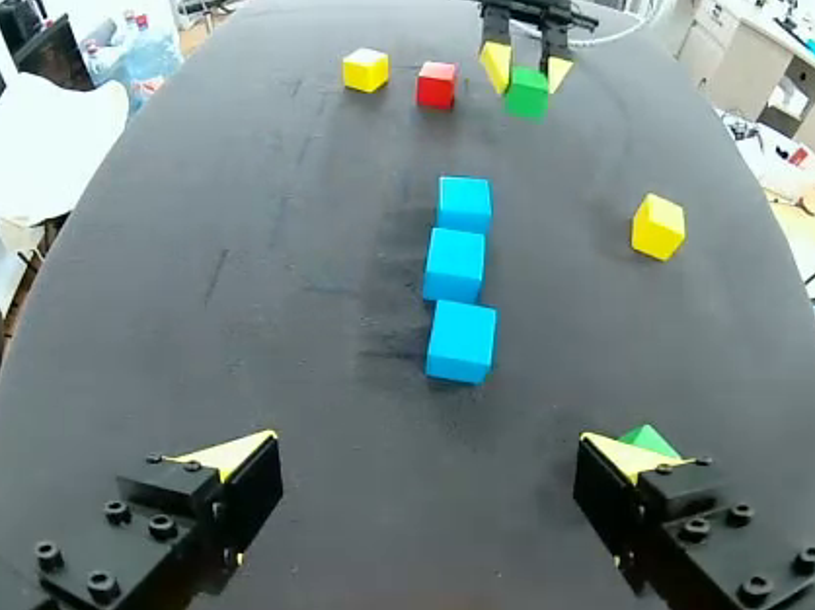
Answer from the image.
**Question:** If this shot were displayed unmirrored, unlike a selfie preview, is the yellow cube located at 661,221 on the left or right of the small blue cube located at 461,340?
**Answer:** right

**Question:** If a finger tracing straight across the picture must touch the yellow cube located at 661,221 before the green cube located at 531,86, does it start from the right or left?
**Answer:** right

**Question:** Of the left or right border of the picture, which does the green cube located at 531,86 sit away from?
**Answer:** left

